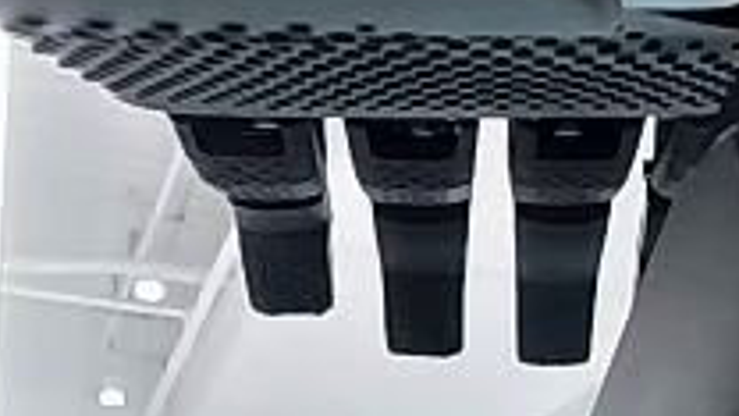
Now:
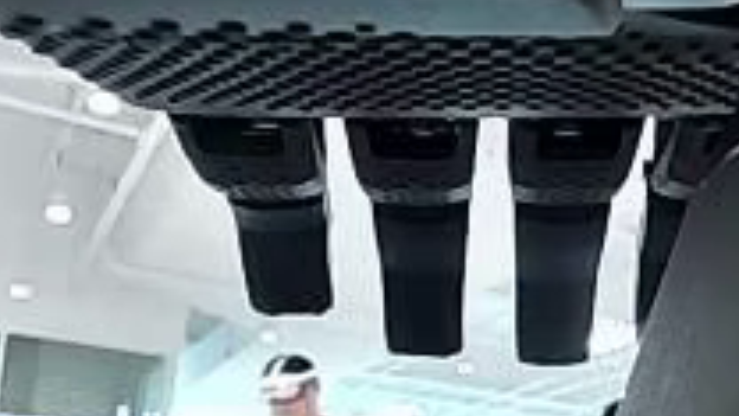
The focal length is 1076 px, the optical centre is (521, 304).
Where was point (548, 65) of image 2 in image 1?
on the gripper
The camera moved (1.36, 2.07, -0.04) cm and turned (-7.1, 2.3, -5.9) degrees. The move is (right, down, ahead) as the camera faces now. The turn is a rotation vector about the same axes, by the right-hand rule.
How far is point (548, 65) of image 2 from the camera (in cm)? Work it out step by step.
Match in image 1: it moves with the camera, so can't triangulate
Depth by eye ≈ 8.4 cm
